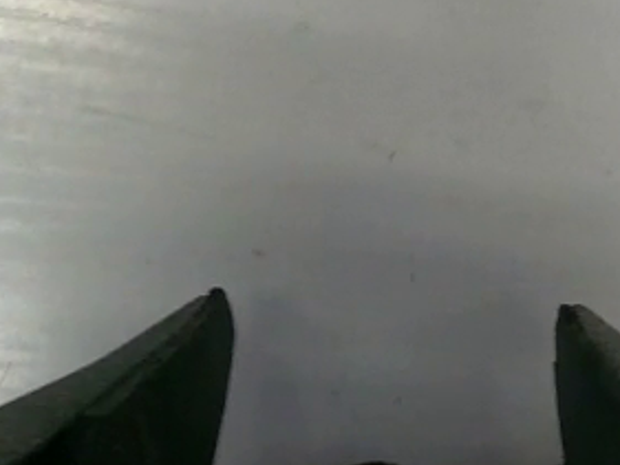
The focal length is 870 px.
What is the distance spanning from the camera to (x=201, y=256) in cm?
18.4

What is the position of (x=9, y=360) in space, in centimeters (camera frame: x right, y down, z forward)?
(-5.8, 2.5, 17.9)

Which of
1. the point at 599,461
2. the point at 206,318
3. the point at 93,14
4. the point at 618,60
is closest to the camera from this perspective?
the point at 599,461

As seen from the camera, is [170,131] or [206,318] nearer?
[206,318]

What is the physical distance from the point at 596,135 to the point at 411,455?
86 mm

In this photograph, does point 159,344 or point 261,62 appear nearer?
point 159,344

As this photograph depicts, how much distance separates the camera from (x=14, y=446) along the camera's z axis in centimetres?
8.7

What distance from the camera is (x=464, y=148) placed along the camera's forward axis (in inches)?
7.53

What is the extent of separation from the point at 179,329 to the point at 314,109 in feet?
0.233

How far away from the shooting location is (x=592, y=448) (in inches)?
4.26

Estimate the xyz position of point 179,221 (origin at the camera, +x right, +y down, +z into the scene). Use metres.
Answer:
(-0.026, -0.002, 0.182)

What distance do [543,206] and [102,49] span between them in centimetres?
10.1

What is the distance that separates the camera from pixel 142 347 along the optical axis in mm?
122

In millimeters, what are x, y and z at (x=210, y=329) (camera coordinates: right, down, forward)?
(-15, 15, 135)

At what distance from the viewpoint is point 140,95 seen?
178 mm

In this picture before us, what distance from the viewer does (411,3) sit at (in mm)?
186

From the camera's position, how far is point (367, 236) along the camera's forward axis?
18.9 cm

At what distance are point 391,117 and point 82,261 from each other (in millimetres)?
70

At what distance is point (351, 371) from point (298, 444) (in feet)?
0.064

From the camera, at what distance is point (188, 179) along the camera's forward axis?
182mm

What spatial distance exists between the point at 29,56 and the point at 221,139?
40mm

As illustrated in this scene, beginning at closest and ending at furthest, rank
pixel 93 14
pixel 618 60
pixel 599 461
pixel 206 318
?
pixel 599 461 → pixel 206 318 → pixel 93 14 → pixel 618 60

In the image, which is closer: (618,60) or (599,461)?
(599,461)
